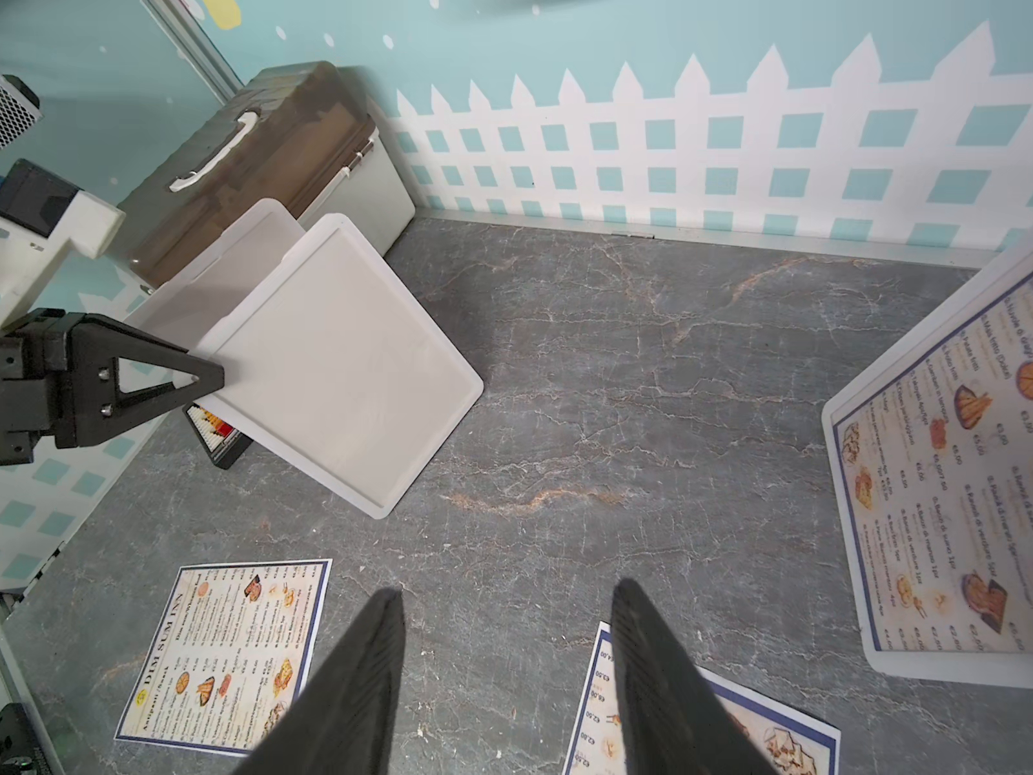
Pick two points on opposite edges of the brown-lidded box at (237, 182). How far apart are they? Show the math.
True span ≈ 31.0 cm
Endpoints: (138, 276), (342, 85)
Span in pixels = √((342 − 138)² + (276 − 85)²) = 279 px
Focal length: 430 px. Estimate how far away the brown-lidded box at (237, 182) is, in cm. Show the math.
Distance = focal length × true span / span in pixels = 430 × 31.0 / 279 = 47.8 cm
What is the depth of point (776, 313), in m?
0.41
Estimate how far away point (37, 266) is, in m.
0.24
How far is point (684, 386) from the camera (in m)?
0.40
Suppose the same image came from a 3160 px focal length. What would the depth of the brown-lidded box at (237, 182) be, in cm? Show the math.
Distance = focal length × true span / span in pixels = 3160 × 31.0 / 279 = 351.1 cm
